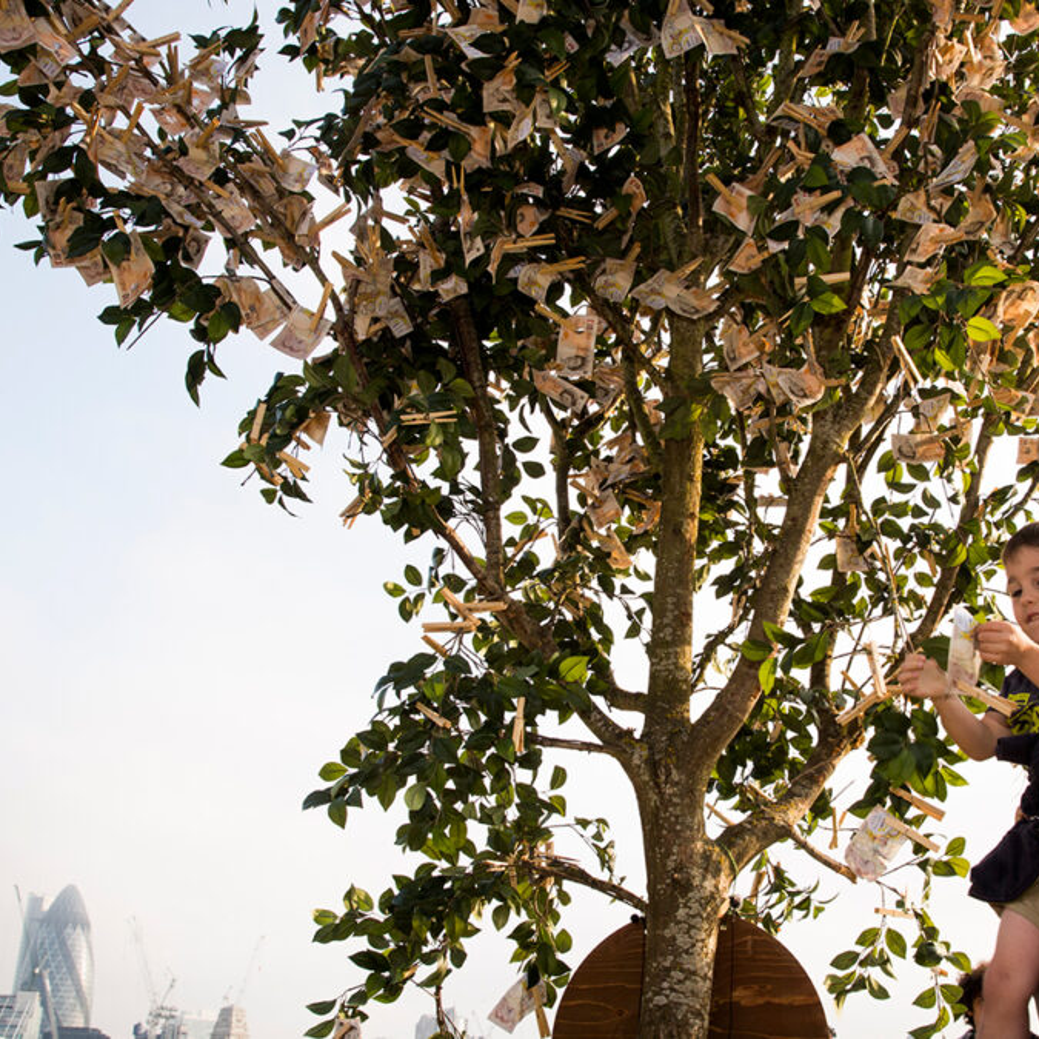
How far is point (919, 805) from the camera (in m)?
2.38
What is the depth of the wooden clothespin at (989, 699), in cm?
201.0
